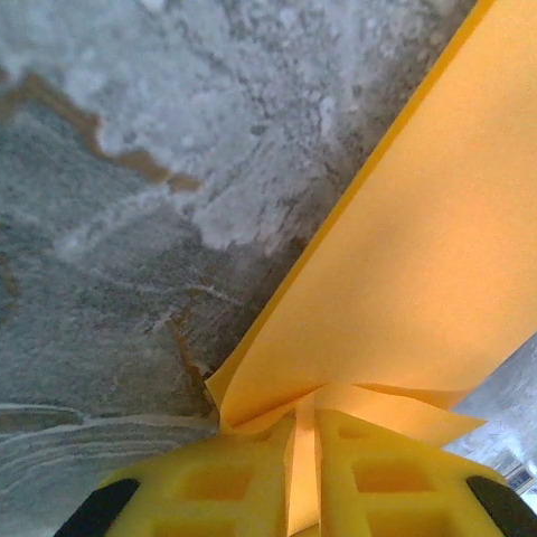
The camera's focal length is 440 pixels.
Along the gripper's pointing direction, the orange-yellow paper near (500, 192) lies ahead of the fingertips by 1 cm.
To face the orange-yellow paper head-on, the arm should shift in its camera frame up.
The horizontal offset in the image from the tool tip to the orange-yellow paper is 4 cm to the right.
